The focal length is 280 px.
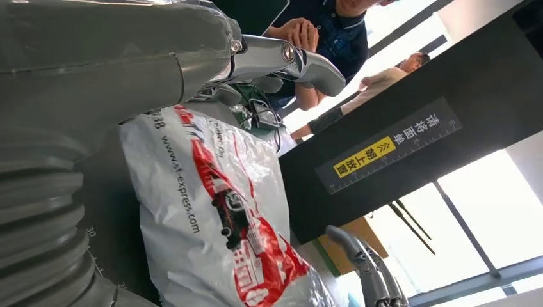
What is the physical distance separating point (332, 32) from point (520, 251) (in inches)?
94.68

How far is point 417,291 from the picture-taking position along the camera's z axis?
2493 millimetres

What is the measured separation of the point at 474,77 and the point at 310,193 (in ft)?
0.916

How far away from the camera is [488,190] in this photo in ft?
7.067

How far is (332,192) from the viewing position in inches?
17.37

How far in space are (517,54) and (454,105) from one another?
0.089 metres

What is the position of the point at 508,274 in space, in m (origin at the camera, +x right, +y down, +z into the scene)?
(1.908, 0.960, 2.204)

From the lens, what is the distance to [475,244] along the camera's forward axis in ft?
7.412

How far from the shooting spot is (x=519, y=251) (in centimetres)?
216.9

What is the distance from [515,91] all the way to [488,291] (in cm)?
268.5

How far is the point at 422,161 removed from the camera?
15.44 inches

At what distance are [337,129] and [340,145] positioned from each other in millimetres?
25

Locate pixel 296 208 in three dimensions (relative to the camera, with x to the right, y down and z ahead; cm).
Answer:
(4.1, 8.8, 46.5)

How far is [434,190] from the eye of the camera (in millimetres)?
2291

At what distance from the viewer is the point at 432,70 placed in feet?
1.231

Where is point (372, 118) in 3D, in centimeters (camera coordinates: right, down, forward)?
(14.9, -5.6, 40.9)

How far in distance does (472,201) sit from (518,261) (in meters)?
0.595

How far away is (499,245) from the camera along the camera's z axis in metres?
2.204
